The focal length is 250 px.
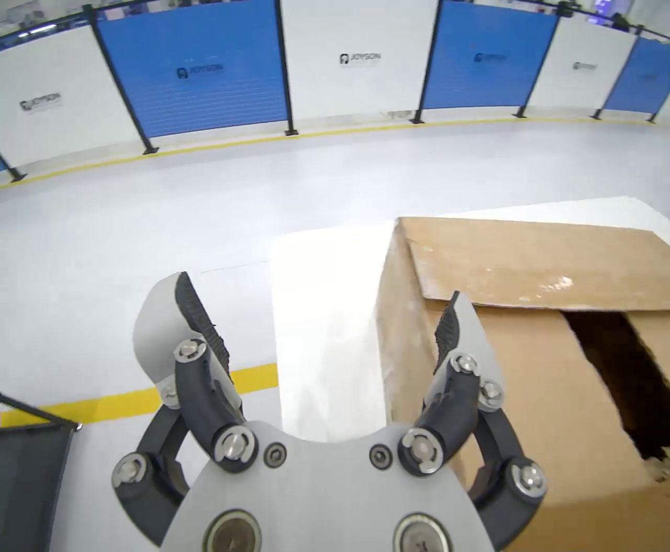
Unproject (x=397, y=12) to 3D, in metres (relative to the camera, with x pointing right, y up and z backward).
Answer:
(0.636, 2.389, -2.044)

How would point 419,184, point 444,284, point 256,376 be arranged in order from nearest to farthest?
point 444,284, point 256,376, point 419,184

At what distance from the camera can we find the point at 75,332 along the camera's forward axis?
111.3 cm

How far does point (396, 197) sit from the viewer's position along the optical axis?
1.76 meters

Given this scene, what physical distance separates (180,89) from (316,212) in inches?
72.41

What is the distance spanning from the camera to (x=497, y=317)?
0.19 m

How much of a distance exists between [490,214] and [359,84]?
2590 mm

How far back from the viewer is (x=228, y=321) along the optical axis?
3.771 ft

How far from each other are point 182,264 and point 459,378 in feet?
5.11

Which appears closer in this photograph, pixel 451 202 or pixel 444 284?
pixel 444 284

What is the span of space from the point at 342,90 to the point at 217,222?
191.5 centimetres

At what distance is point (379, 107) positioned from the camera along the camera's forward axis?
2592 millimetres

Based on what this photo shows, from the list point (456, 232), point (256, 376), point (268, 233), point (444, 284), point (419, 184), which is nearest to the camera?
point (444, 284)

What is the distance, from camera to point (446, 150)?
7.392 ft

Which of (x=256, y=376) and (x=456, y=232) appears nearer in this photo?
(x=456, y=232)

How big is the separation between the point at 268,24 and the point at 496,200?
231.7 cm

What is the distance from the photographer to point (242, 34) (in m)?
1.96

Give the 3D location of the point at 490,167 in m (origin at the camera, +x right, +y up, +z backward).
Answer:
(1.390, 0.960, -2.045)

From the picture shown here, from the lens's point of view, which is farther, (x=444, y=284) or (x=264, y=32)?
(x=264, y=32)

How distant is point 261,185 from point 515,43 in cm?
301.8

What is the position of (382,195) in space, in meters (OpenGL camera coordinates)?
(0.405, 0.612, -1.784)

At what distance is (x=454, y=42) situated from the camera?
2.27 meters

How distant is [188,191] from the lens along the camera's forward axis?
1.89m
